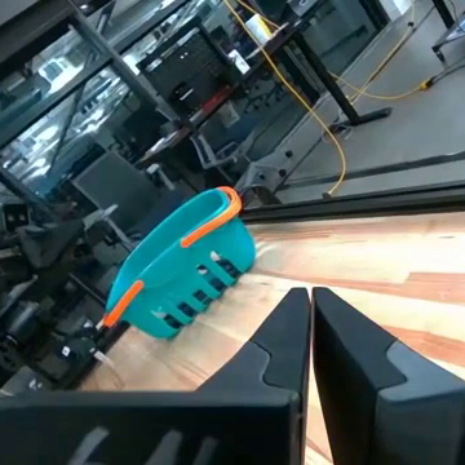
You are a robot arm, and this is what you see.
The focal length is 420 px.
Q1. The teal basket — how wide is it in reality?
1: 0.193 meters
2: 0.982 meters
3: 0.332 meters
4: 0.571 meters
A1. 1

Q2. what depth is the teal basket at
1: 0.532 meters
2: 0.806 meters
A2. 1

